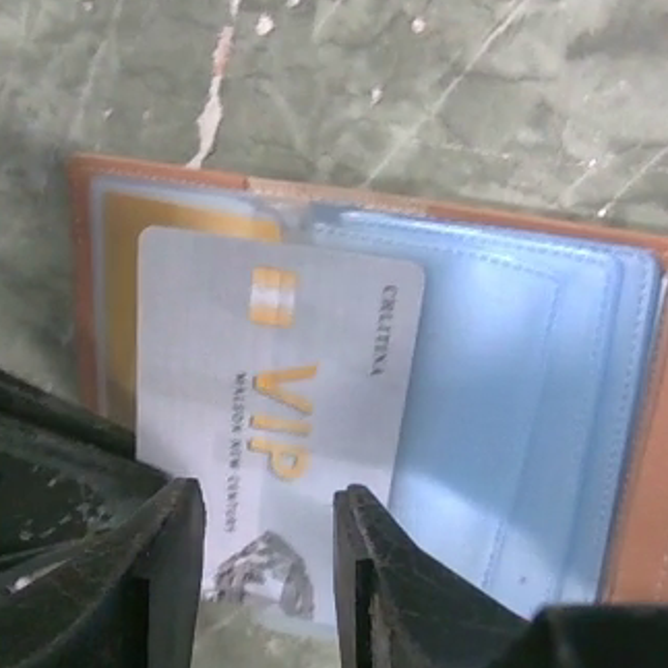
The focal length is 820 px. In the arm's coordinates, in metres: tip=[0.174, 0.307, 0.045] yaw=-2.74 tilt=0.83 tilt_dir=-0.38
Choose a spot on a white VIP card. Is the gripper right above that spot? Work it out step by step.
White VIP card: pixel (263, 393)
Going straight down, the gripper lands at: (345, 454)
Offset right in the picture: about -0.016 m
Offset up in the picture: about 0.011 m
Picture right, in the arm's axes = (cos(yaw), sin(yaw)) = (cos(-2.74), sin(-2.74)) = (-0.920, -0.391)
Picture up, in the arm's axes = (-sin(yaw), cos(yaw)) = (0.391, -0.920)
Move = offset right * picture right + offset up * picture up = -0.016 * (-0.920, -0.391) + 0.011 * (0.391, -0.920) = (0.019, -0.004) m
Target = tip + move = (0.174, 0.307) + (0.019, -0.004) = (0.193, 0.303) m
Length of the move = sqrt(0.019^2 + (-0.004)^2) = 0.019 m
Lined up (within 0.02 m)? 0.019 < 0.02, so yes
